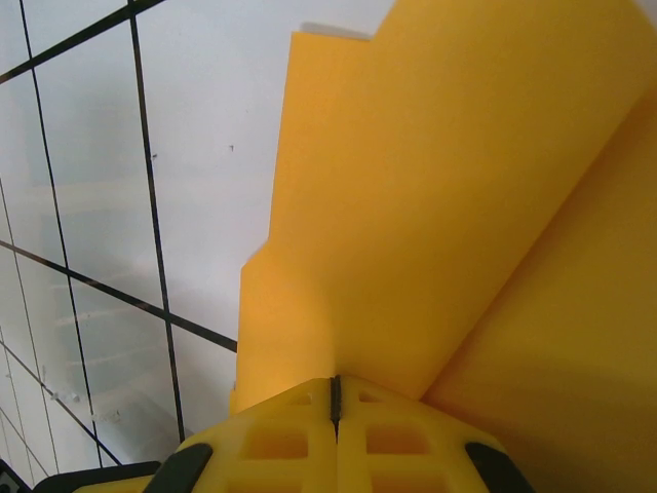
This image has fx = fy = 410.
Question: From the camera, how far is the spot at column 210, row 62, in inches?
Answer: About 4 inches from the camera.

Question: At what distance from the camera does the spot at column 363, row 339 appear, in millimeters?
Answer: Roughly 85 millimeters from the viewpoint.

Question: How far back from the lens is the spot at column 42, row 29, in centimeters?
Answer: Roughly 17 centimeters from the viewpoint.

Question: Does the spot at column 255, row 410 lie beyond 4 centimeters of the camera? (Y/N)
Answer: Y

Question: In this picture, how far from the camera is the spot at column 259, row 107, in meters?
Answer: That's 0.10 meters.

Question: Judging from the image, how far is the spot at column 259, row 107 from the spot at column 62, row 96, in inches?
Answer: Approximately 5 inches.

